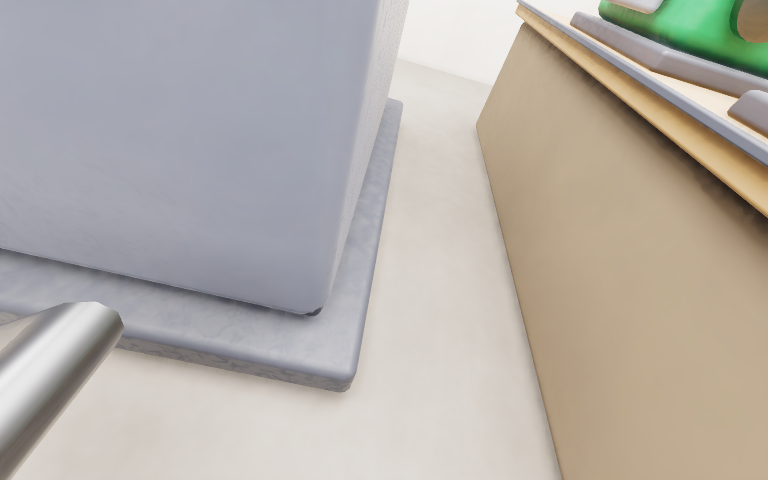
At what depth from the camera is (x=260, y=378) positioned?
80.8cm

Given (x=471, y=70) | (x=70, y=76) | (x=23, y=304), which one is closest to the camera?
(x=70, y=76)

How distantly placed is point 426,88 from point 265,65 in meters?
2.704

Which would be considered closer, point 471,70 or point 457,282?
point 457,282

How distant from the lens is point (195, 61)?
0.366m

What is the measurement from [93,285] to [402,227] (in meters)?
1.025

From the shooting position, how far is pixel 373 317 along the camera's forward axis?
3.317 feet

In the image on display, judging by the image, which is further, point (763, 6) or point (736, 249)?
point (763, 6)

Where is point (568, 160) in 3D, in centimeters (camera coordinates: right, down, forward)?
(66.2, -28.5, 107.5)

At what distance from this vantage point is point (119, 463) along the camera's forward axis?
0.637m

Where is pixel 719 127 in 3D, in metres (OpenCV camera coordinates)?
(0.613, -0.206, 0.548)

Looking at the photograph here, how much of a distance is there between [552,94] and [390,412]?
139.4 centimetres

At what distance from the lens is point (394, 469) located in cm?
73.7

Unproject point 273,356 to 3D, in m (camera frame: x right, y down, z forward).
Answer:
(-0.267, 0.281, 0.723)

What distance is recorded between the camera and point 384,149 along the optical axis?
1.520 metres

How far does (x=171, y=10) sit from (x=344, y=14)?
19.3 centimetres

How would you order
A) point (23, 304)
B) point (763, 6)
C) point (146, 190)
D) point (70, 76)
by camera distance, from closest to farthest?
point (70, 76) < point (146, 190) < point (23, 304) < point (763, 6)

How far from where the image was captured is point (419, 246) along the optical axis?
4.255 ft

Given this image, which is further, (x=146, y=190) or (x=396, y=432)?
(x=396, y=432)

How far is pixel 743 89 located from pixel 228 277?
62.36 inches

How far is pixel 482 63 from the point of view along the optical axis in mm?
3153

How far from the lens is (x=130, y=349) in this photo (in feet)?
2.467

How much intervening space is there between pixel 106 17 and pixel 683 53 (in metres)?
1.451
